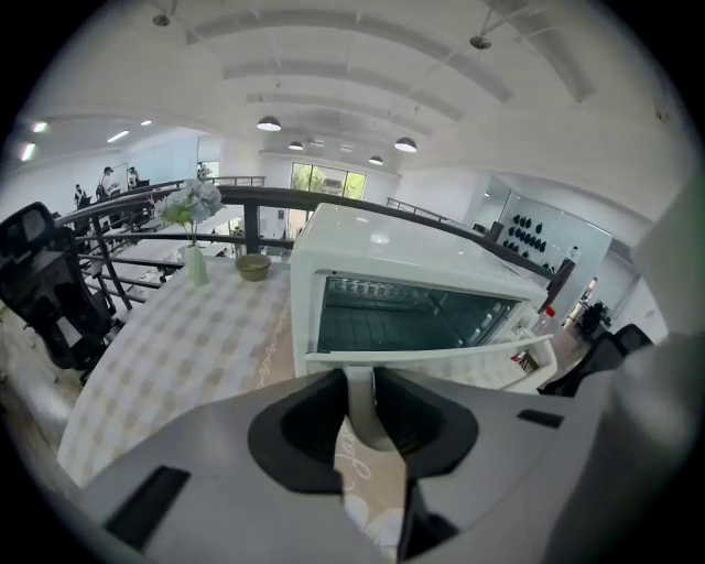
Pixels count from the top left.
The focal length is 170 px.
Comparing how far point <252, 379> and point <338, 150> are from the camera, the nearer is point <252, 379>.
The actual distance between point <252, 379> and point <340, 192> is close to 6.71 meters.
Measured from the camera, point <361, 154> is 4.92 meters away.
The estimated distance from point <361, 154> to point <261, 140> is 3.51 meters.
